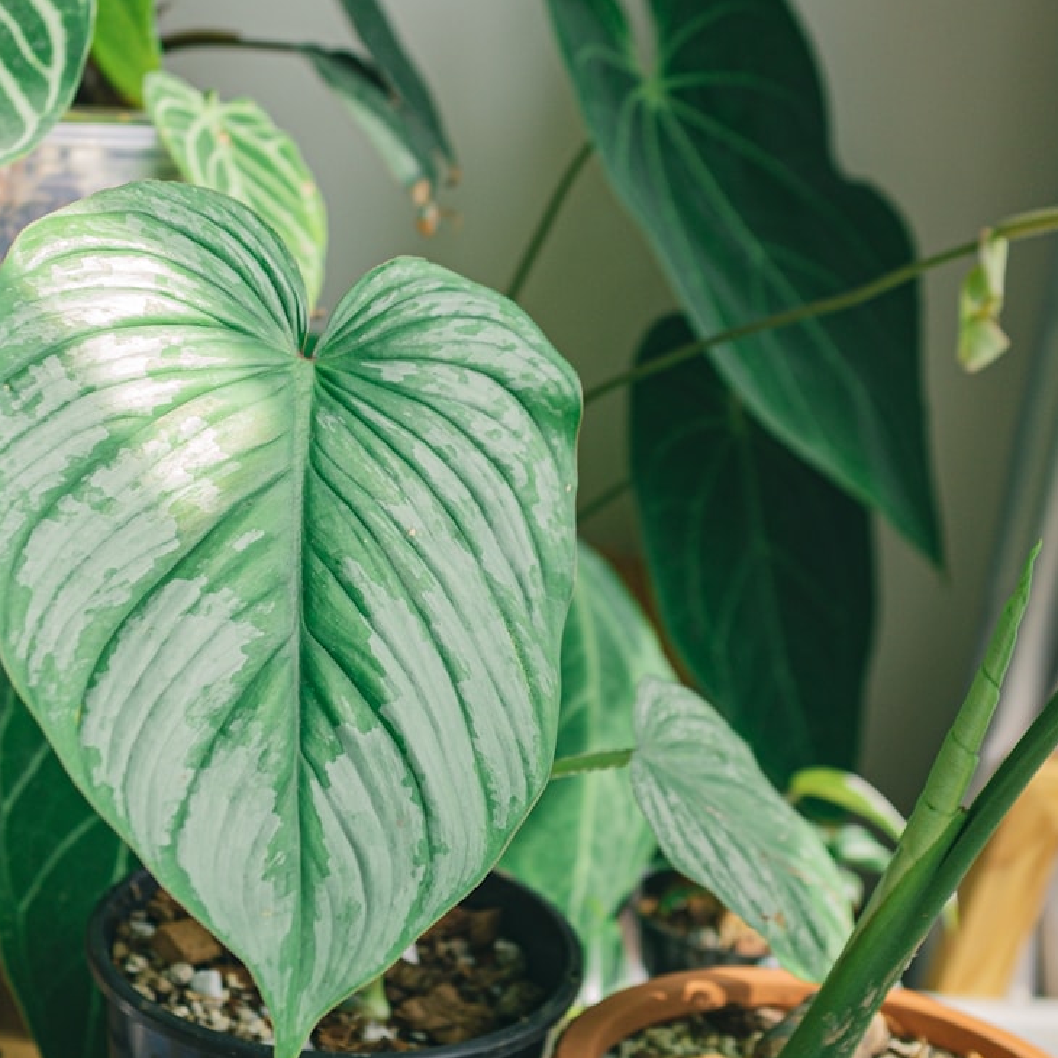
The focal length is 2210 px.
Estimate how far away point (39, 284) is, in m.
0.529
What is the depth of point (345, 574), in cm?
51.6
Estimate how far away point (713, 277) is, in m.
0.847
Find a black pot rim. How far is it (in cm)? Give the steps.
Location: (321, 1057)
Endpoints: (94, 979), (560, 1018)
Size in the image = √((560 − 94)² + (1018 − 979)²) = 468 px
Actual size ≈ 13.0 cm
Distance = focal length × actual size ÷ size in the image = 2210 × 13.0 ÷ 468 = 61.4 cm
